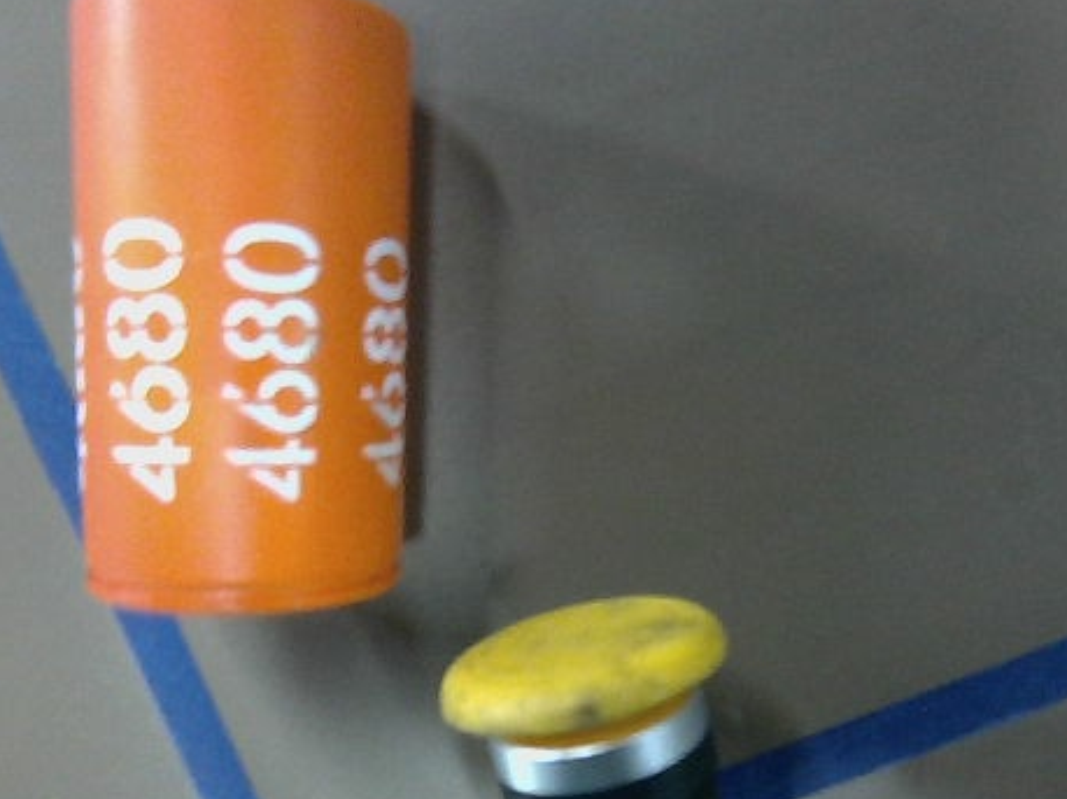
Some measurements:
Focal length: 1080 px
With x increasing toward the image's left edge, which of the orange cylinder @ (x=241, y=99) or the yellow-capped button @ (x=592, y=669) has the smaller x?
Answer:
The yellow-capped button
In a left-right flipped copy of this picture, which side would the orange cylinder @ (x=241, y=99) be on relative to the yellow-capped button @ (x=592, y=669), right or left?
Answer:
Right
